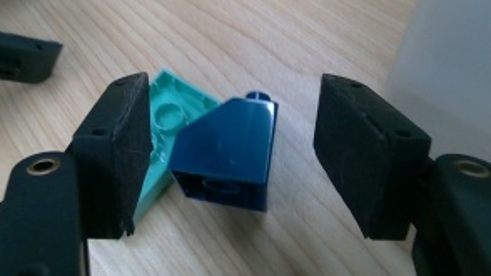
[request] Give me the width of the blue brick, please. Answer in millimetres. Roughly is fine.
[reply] 30
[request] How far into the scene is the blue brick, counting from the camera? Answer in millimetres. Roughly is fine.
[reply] 114
